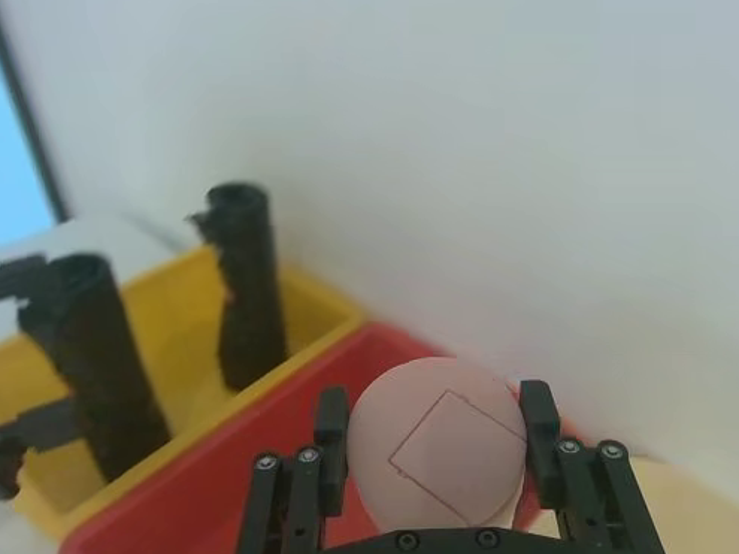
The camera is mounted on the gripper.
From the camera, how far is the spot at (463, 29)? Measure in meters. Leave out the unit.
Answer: 0.305
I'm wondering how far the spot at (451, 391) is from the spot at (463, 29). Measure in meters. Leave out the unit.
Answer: 0.215
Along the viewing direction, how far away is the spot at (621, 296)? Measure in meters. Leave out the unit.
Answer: 0.297
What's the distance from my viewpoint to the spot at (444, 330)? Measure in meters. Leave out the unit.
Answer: 0.407
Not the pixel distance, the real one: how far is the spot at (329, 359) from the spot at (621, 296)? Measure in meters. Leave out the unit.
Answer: 0.199
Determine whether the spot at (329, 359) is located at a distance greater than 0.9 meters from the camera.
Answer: Nope.
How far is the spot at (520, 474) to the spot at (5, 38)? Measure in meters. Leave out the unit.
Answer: 0.871
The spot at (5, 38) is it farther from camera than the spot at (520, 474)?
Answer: Yep.
